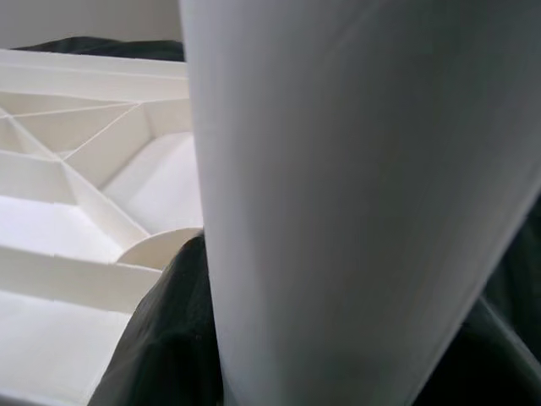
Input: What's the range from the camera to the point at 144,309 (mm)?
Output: 62 mm
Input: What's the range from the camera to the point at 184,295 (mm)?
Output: 62 mm
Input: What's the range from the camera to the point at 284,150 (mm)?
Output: 51 mm
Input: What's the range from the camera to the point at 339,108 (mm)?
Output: 46 mm
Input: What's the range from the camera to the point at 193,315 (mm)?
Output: 59 mm
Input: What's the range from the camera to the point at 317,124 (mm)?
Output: 48 mm
